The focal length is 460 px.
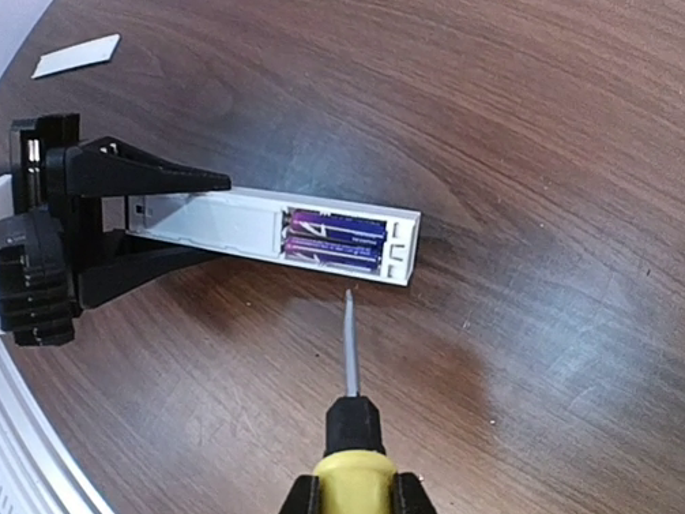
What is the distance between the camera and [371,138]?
9.74 inches

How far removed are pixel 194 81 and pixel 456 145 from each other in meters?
0.20

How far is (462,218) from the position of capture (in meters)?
0.22

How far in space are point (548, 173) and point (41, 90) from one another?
1.608 feet

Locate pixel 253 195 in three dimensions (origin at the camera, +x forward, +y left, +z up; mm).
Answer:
(207, 40, 28)

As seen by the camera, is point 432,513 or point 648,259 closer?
point 432,513

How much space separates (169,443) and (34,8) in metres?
0.59

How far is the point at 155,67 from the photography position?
333mm

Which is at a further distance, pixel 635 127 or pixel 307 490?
pixel 635 127

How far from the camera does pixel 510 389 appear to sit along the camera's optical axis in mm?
193

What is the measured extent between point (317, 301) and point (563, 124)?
15.6 cm

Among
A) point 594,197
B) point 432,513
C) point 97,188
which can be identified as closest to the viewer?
point 432,513

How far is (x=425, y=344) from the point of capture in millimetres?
212

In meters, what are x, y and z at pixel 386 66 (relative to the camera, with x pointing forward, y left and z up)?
(0.256, -0.025, 0.112)

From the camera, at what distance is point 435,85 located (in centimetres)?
24.2

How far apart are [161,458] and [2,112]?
465mm

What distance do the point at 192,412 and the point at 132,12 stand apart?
0.37 meters

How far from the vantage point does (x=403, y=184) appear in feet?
0.77

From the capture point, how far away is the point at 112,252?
21.1 centimetres

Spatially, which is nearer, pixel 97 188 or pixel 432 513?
pixel 432 513

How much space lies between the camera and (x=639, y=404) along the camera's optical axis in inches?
6.70

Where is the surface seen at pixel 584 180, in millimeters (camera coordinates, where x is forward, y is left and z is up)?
(202, -118, 37)

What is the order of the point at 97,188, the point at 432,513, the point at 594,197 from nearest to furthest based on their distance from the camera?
1. the point at 432,513
2. the point at 97,188
3. the point at 594,197
